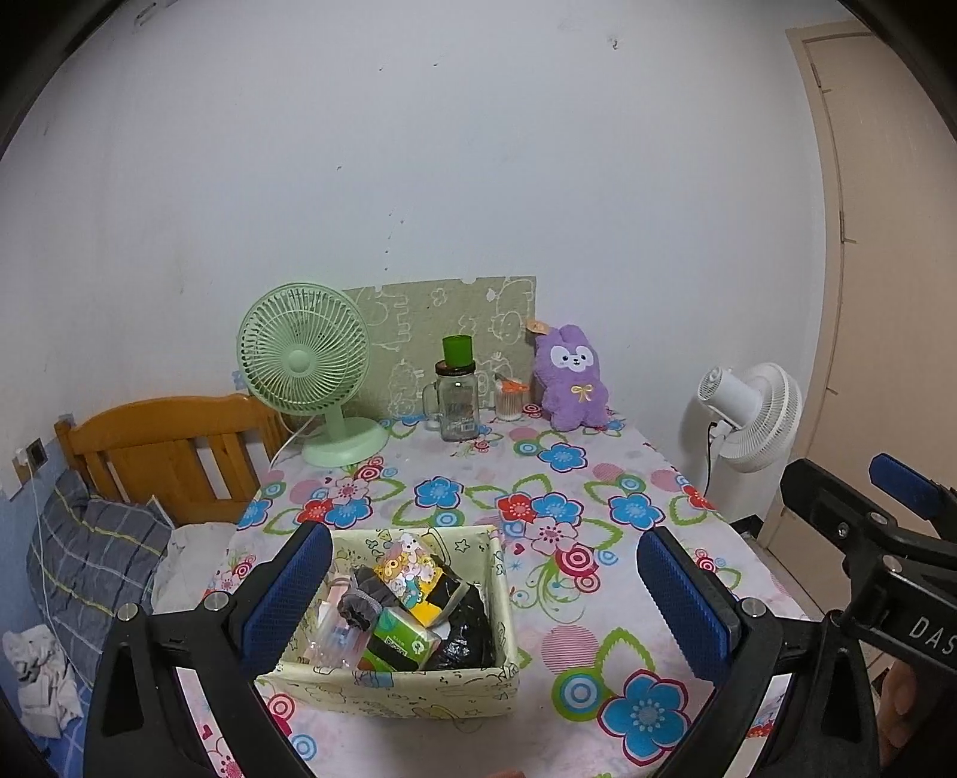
How broad is the purple plush bunny at (x=572, y=377)?
A) 13.6 cm
B) 27.8 cm
C) 115.4 cm
D) 56.6 cm
A) 13.6 cm
Quick one: depth of the fabric storage box at (x=389, y=683)?
A) 34.6 cm
B) 19.1 cm
C) 114.3 cm
D) 62.9 cm
B) 19.1 cm
Let me know the depth of the purple plush bunny at (x=572, y=377).
A) 203.9 cm
B) 39.9 cm
C) 118.4 cm
D) 68.7 cm
D) 68.7 cm
